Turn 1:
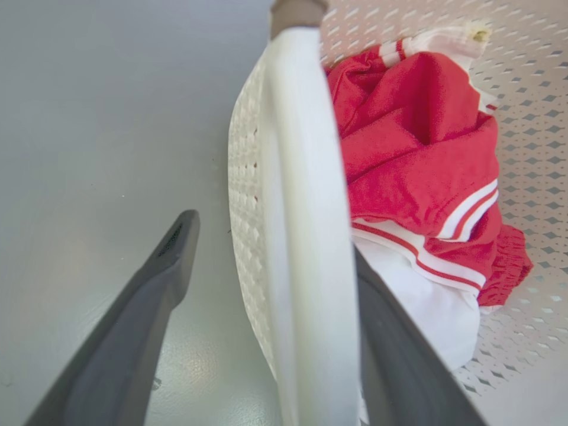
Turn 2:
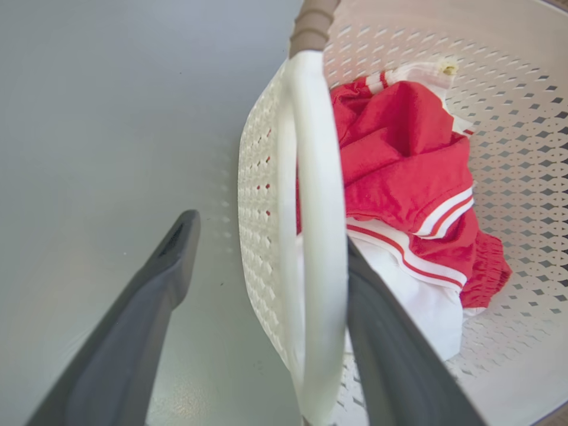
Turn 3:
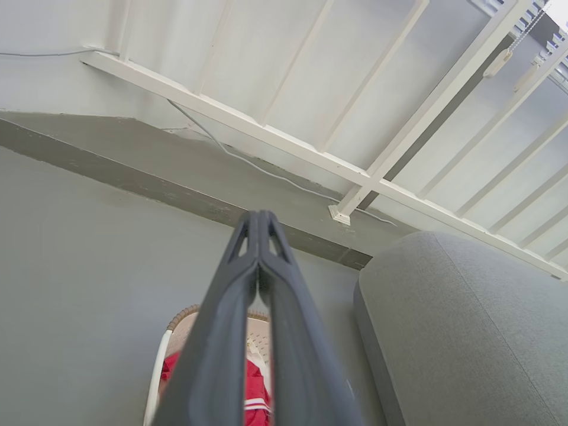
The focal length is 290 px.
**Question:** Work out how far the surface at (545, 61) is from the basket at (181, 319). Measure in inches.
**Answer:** 42.8

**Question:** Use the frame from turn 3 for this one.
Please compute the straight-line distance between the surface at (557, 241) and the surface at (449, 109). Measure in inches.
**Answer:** 30.0

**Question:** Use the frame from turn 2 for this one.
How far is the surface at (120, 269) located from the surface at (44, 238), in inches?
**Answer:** 2.2

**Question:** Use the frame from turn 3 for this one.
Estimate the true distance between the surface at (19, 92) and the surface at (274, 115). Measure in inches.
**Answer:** 28.4

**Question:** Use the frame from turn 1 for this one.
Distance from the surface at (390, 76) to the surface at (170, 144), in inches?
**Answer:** 5.5

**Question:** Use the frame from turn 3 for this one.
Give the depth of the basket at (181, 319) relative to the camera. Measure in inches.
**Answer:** 16.2

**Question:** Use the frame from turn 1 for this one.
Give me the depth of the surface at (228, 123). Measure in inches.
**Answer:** 8.0

